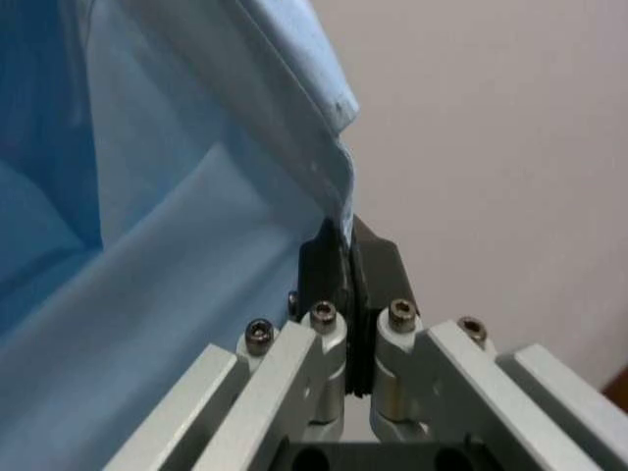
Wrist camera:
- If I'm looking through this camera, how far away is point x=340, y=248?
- 115 millimetres
